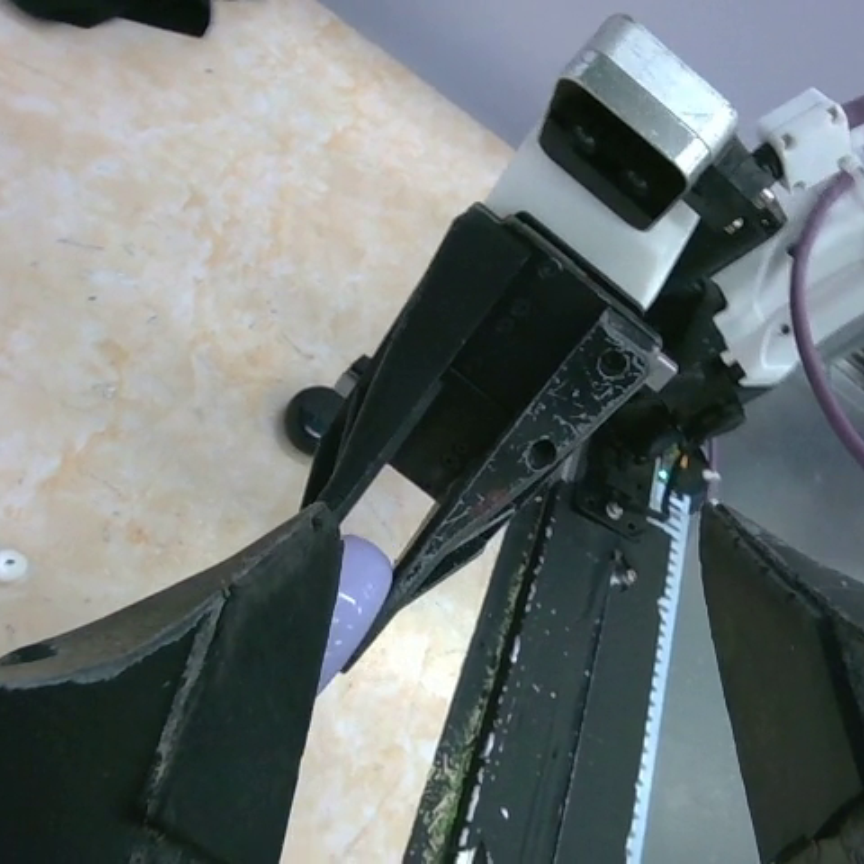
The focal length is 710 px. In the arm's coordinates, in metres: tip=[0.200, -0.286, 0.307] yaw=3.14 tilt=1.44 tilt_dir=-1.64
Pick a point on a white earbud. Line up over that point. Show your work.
White earbud: at (0, 566)
Spot straight below the gripper: (262, 727)
Error right in the picture ≈ -0.137 m
Error up in the picture ≈ 0.057 m
Picture right, in the arm's axes = (cos(yaw), sin(yaw)) = (cos(3.14), sin(3.14)) = (-1.000, 0.002)
Picture up, in the arm's axes = (-sin(yaw), cos(yaw)) = (-0.002, -1.000)
Move = error right × picture right + error up × picture up = -0.137 × (-1.000, 0.002) + 0.057 × (-0.002, -1.000) = (0.137, -0.057) m
Goal = tip + move = (0.200, -0.286) + (0.137, -0.057) = (0.337, -0.343) m
Distance to move = √(0.137² + (-0.057)²) = 0.148 m
Lined up already (within 0.02 m)? 0.148 ≥ 0.02, so no
